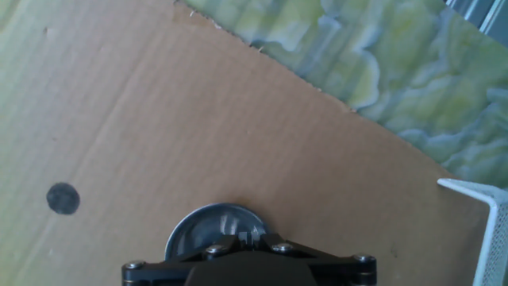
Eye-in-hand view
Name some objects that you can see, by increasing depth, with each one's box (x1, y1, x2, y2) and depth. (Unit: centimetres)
1. black round disc: [46, 183, 80, 214], 23.8 cm
2. metal bowl: [165, 203, 270, 261], 24.8 cm

